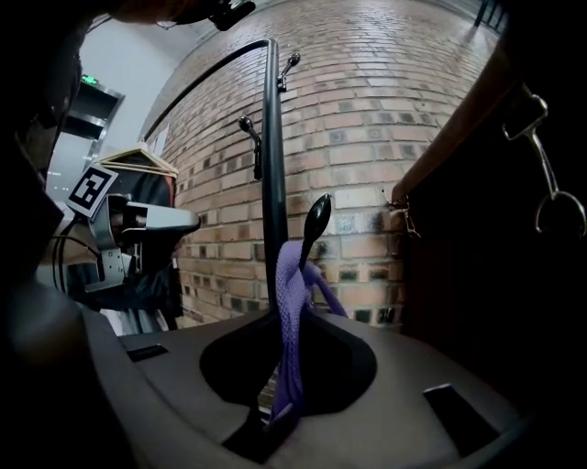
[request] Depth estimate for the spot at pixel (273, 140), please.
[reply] It's about 0.134 m away.
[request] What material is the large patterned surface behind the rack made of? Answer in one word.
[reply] Brick
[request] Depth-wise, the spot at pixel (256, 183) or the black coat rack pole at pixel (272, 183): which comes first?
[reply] It's the black coat rack pole at pixel (272, 183).
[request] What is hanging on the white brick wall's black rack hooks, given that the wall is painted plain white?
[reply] The brick wall is brownish, not white.
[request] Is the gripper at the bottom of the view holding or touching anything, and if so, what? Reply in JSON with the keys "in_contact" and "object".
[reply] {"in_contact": true, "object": "purple strap"}
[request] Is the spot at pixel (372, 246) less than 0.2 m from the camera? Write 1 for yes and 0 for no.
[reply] 0
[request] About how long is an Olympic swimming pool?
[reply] 50 metres
